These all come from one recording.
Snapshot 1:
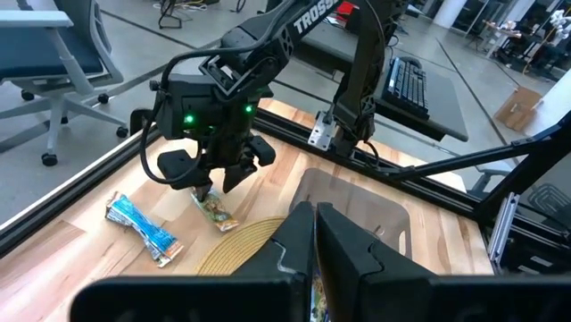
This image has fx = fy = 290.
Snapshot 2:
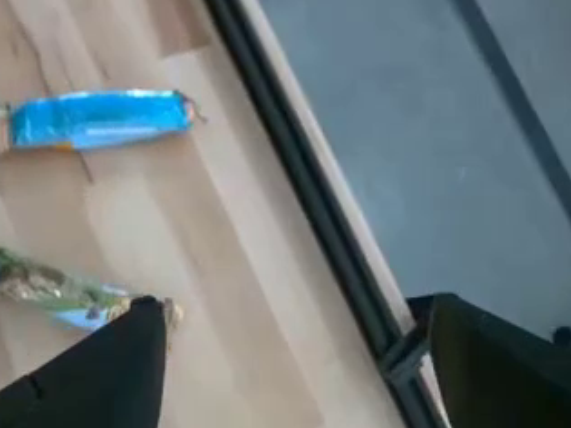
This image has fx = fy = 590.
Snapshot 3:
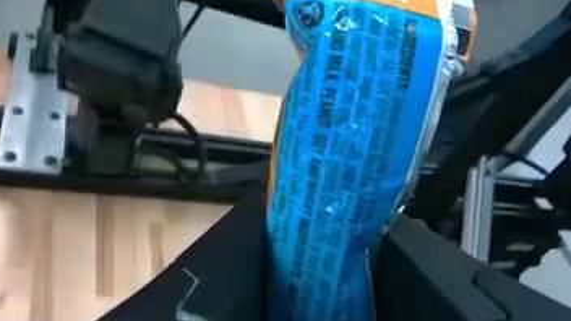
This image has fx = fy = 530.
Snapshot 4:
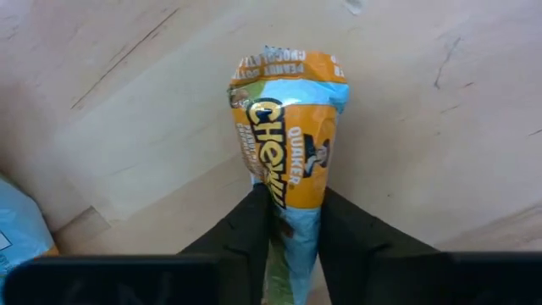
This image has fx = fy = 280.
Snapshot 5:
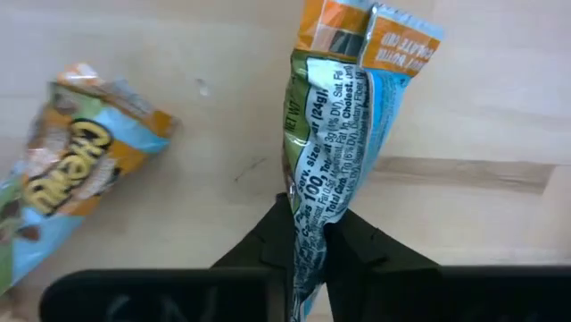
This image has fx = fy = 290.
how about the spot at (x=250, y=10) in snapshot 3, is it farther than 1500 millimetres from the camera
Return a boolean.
false
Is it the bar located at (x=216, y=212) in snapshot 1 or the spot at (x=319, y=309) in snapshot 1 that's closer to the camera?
Between the bar located at (x=216, y=212) in snapshot 1 and the spot at (x=319, y=309) in snapshot 1, the one closer to the camera is the spot at (x=319, y=309) in snapshot 1.
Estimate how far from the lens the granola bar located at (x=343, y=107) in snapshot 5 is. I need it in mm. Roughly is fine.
The distance from the camera to the granola bar located at (x=343, y=107) in snapshot 5 is 76 millimetres.
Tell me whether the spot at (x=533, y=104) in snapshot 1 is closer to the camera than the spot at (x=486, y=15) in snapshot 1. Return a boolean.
true
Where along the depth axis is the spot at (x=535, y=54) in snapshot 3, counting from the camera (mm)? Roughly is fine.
Along the camera's viewing axis, the spot at (x=535, y=54) in snapshot 3 is 461 millimetres out.
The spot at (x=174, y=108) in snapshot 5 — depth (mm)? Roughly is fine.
The spot at (x=174, y=108) in snapshot 5 appears at a camera distance of 105 millimetres.
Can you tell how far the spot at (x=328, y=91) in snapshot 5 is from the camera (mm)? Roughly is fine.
The distance from the camera to the spot at (x=328, y=91) in snapshot 5 is 75 millimetres.
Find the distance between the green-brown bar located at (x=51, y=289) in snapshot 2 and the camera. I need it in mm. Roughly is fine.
Seen from the camera, the green-brown bar located at (x=51, y=289) in snapshot 2 lies at a depth of 333 millimetres.
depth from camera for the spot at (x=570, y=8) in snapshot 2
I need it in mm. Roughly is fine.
Along the camera's viewing axis, the spot at (x=570, y=8) in snapshot 2 is 1850 millimetres out.
